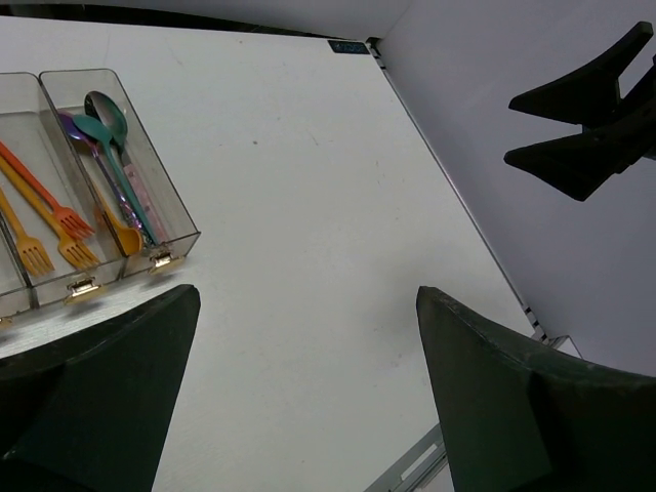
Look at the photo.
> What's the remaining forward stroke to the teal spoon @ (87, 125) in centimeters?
31.3 cm more.
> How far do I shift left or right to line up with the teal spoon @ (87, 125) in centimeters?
It comes to 26.2 cm to the left.
